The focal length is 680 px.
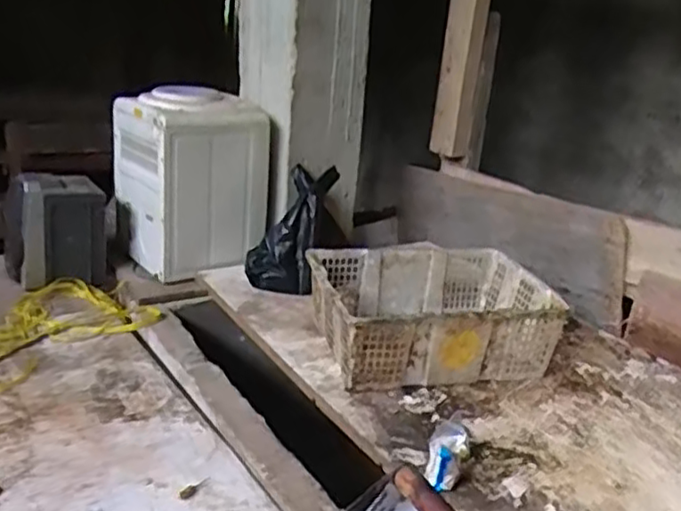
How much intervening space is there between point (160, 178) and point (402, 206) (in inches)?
32.76

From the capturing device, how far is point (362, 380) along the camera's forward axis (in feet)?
4.260

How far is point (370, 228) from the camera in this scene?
232.2 cm

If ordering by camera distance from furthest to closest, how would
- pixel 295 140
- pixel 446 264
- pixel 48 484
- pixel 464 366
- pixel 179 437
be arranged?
pixel 295 140 → pixel 446 264 → pixel 464 366 → pixel 179 437 → pixel 48 484

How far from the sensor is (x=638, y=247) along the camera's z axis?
1561 millimetres

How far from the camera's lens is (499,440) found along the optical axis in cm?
119.1

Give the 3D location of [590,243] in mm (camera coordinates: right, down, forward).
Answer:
(611, -29, 1674)

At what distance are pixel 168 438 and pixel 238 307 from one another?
481mm

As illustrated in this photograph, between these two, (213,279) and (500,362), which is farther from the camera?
(213,279)

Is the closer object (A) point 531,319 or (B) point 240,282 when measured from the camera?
(A) point 531,319

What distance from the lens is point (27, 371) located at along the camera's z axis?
131.8 cm

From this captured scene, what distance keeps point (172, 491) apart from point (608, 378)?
89.9 centimetres

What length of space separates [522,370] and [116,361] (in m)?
0.823

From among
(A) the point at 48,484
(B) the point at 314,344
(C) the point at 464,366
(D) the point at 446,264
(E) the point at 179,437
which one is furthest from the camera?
(D) the point at 446,264

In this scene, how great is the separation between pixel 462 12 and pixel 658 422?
1.203m

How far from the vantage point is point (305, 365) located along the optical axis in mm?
1368

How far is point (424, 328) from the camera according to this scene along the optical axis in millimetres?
1280

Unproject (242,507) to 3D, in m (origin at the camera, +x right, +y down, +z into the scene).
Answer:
(-0.146, 0.376, 1.020)

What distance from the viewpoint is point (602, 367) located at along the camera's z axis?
1.461 m

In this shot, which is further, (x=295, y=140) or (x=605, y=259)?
(x=295, y=140)

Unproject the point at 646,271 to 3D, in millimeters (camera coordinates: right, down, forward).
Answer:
(696, 37, 1556)

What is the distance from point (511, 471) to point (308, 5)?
1230 mm

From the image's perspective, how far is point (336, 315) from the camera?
1303mm
